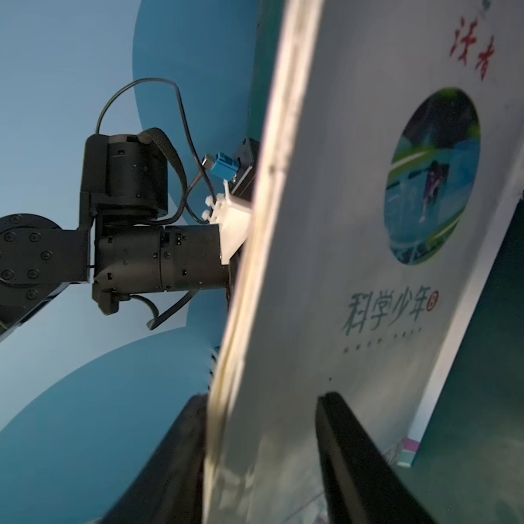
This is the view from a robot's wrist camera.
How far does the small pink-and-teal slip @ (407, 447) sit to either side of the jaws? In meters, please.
Close to 0.105 m right.

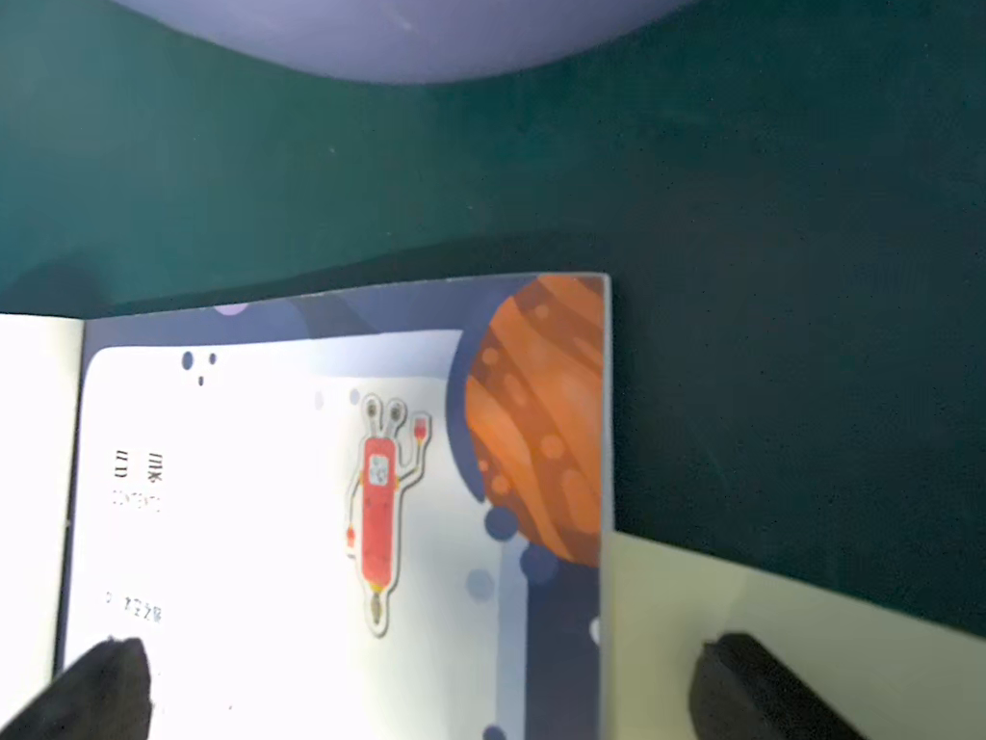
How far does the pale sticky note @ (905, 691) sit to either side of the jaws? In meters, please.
Close to 0.068 m right.

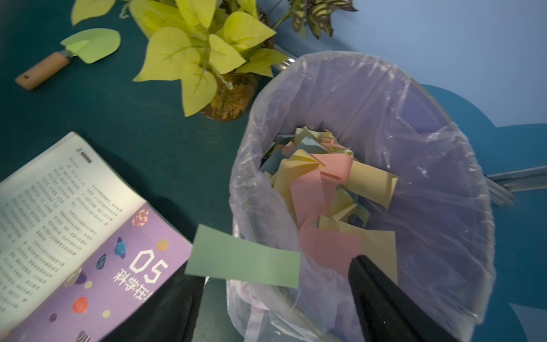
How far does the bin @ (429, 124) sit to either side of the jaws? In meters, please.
Close to 0.181 m right.

